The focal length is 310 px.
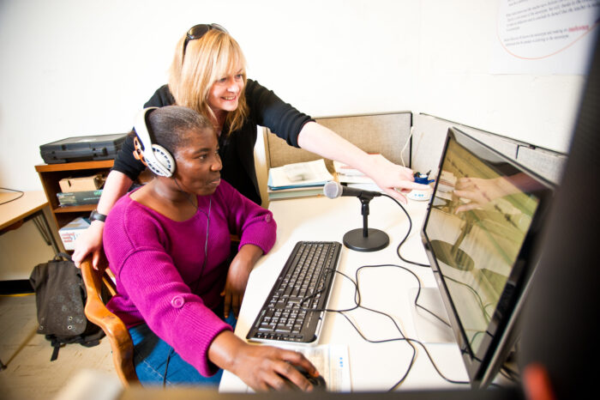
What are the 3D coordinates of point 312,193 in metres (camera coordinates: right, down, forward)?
(0.06, -0.03, 1.51)

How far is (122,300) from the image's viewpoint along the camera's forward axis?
931 millimetres

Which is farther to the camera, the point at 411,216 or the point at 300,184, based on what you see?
the point at 300,184

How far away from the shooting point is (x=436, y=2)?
147 cm

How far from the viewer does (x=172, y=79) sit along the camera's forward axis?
1.17 metres

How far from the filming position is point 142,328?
3.05 ft

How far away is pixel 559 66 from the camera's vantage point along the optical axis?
720 millimetres

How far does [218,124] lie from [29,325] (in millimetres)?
1847

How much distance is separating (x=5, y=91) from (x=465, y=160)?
8.76 feet

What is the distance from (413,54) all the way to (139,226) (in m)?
1.71

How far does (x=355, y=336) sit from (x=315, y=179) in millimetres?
949

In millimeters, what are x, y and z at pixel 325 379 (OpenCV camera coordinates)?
(46, 329, 574)

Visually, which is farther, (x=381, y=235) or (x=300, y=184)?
(x=300, y=184)

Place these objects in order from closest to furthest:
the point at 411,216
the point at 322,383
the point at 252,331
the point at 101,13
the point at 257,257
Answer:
1. the point at 322,383
2. the point at 252,331
3. the point at 257,257
4. the point at 411,216
5. the point at 101,13

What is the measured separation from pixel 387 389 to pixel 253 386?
0.24 m

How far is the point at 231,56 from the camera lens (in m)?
1.11

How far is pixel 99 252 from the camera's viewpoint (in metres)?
0.94

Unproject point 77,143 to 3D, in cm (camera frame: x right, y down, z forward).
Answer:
(-130, -33, 182)

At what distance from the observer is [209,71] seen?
43.4 inches

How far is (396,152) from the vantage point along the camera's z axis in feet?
5.85

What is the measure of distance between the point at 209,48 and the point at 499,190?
1004 mm

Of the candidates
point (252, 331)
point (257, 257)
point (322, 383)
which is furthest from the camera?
point (257, 257)

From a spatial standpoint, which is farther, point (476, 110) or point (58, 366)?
point (58, 366)
